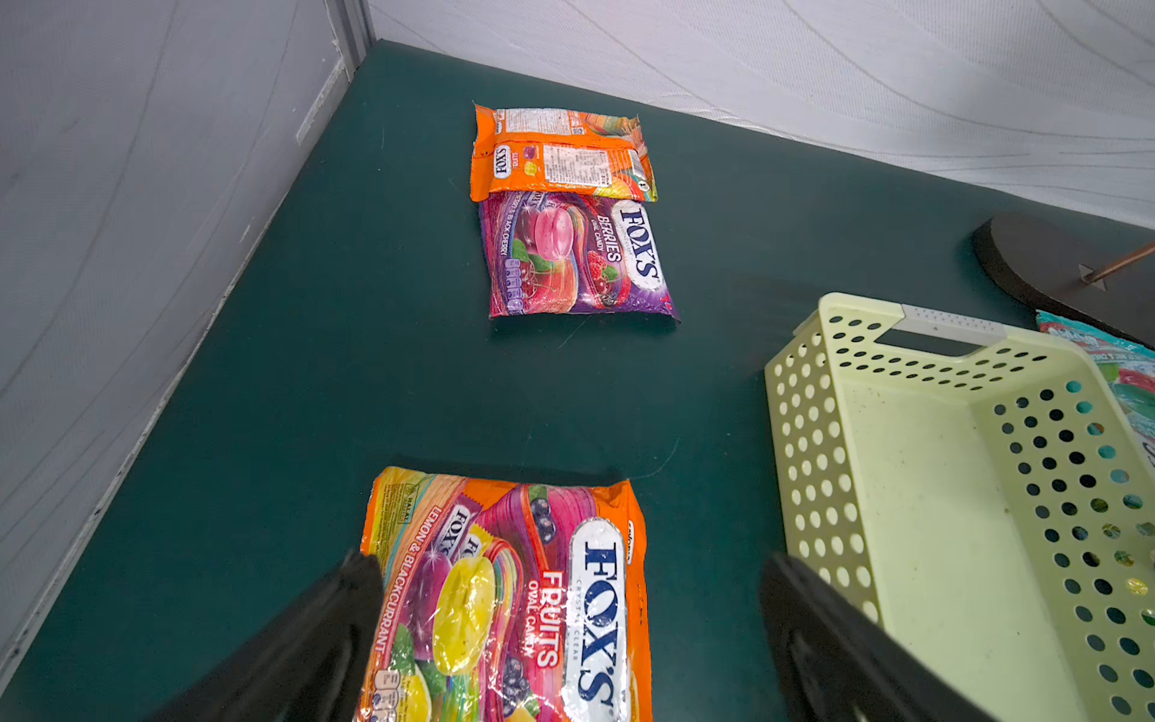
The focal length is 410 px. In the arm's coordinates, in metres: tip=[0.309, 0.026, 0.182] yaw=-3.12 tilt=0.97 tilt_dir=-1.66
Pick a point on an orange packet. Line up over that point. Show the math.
Orange packet: at (512, 600)
Going straight down, the gripper lands at: (528, 581)
Gap right in the image ≈ -0.008 m
Gap up in the image ≈ -0.009 m
Image right, in the arm's axes = (cos(yaw), sin(yaw)) = (cos(-3.12), sin(-3.12)) = (-1.000, -0.022)
Image up, in the arm's axes = (-sin(yaw), cos(yaw)) = (0.022, -1.000)
Move = gap right × image right + gap up × image up = -0.008 × (-1.000, -0.022) + (-0.009) × (0.022, -1.000) = (0.008, 0.009) m
Target = tip + move = (0.309, 0.026) + (0.008, 0.009) = (0.317, 0.035) m
Length of the move = √(0.008² + 0.009²) = 0.012 m
Lined up already (within 0.02 m)? 0.012 < 0.02, so yes
